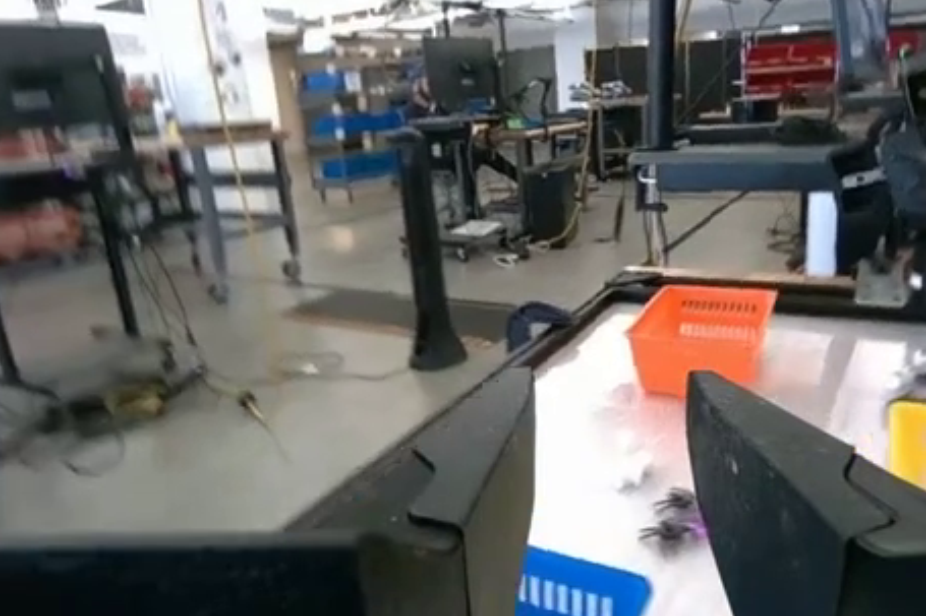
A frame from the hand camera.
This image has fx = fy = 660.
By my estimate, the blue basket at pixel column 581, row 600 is 287 mm from the camera.
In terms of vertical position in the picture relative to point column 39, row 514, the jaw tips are further up.
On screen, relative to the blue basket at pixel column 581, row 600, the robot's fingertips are higher.
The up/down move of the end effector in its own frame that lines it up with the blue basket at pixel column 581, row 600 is 173 mm down.
